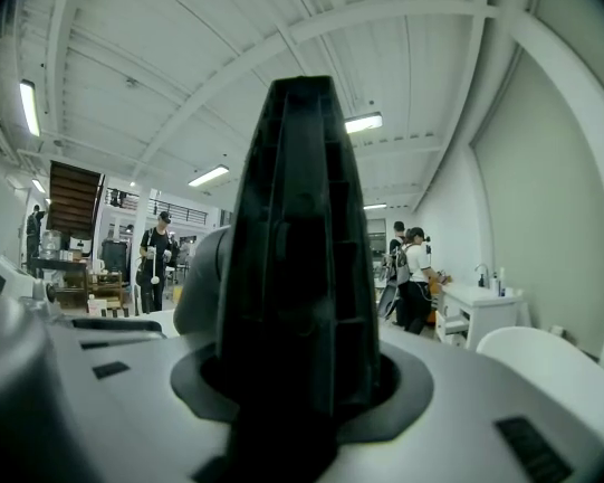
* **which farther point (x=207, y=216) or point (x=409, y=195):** Point (x=207, y=216)
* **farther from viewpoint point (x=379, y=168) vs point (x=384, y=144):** Point (x=379, y=168)
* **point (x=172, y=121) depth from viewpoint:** 157 cm
